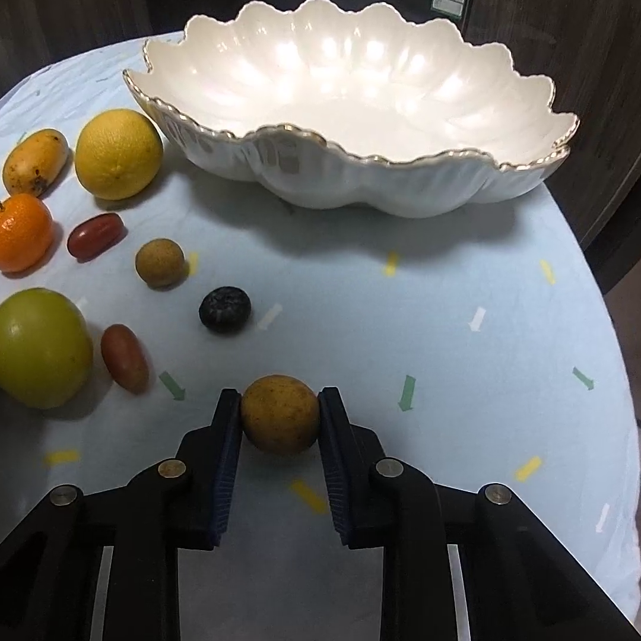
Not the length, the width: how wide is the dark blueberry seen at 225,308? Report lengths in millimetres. around 21 millimetres
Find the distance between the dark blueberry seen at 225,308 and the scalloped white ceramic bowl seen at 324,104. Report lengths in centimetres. around 18.8 centimetres
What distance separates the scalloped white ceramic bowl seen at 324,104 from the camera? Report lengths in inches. around 9.6 inches
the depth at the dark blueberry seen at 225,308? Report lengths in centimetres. around 14.7 centimetres
